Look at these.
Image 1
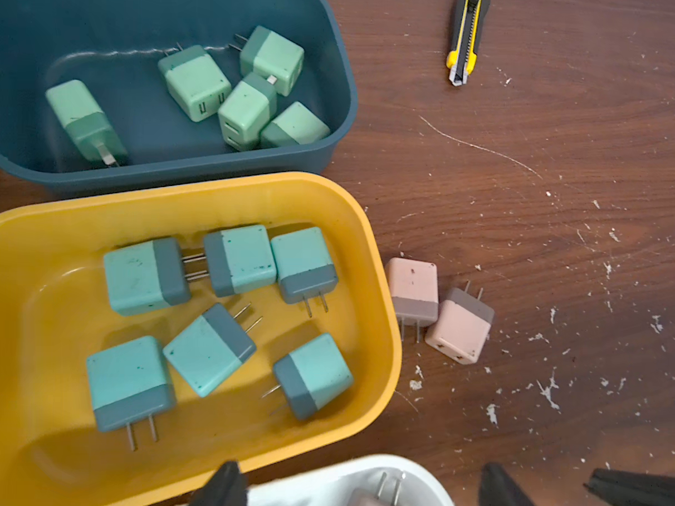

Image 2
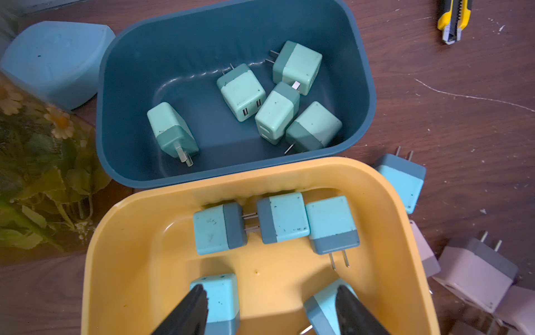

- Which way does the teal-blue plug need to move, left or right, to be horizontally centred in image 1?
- right
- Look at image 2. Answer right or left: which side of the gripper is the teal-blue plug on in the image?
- right
